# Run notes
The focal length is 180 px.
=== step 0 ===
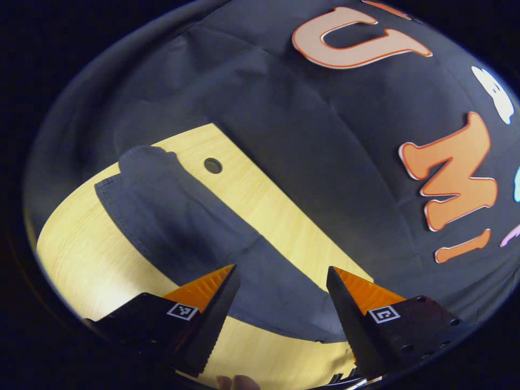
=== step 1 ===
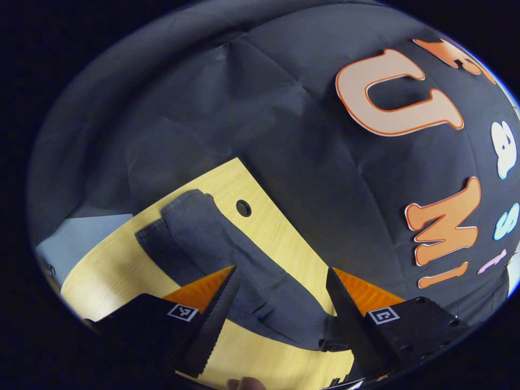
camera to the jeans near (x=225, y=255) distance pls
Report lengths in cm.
It's roughly 35.9 centimetres from the lens.
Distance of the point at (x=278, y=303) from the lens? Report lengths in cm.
36.9 centimetres from the camera.
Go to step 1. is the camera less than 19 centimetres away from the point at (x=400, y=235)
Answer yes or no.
no
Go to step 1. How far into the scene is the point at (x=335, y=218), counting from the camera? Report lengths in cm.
I'd say 55.6 centimetres.
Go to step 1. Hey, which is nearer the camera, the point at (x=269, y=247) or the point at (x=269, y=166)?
That's the point at (x=269, y=247).
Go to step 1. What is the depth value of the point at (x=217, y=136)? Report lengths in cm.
Approximately 59.8 centimetres.
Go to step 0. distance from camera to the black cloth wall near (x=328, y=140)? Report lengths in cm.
Somewhere near 41.7 centimetres.
